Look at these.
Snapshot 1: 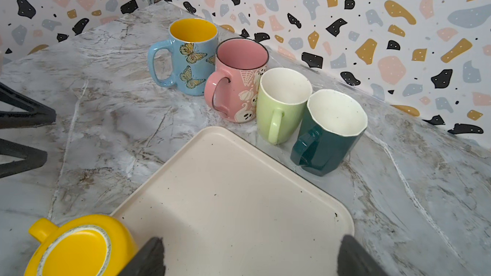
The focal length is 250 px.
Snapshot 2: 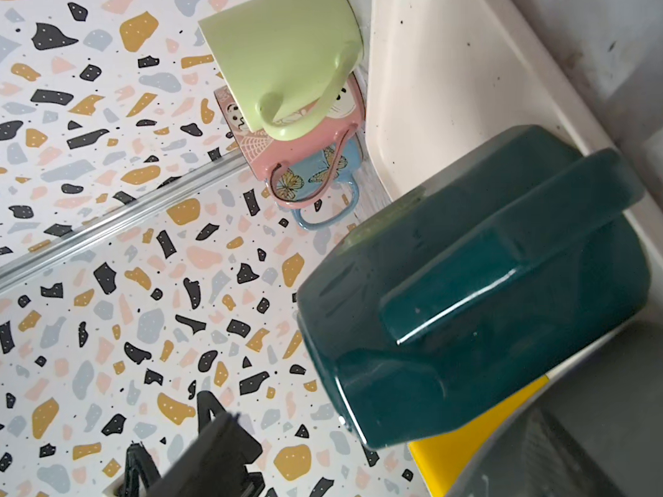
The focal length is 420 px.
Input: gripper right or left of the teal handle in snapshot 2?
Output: left
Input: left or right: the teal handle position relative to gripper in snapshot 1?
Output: left
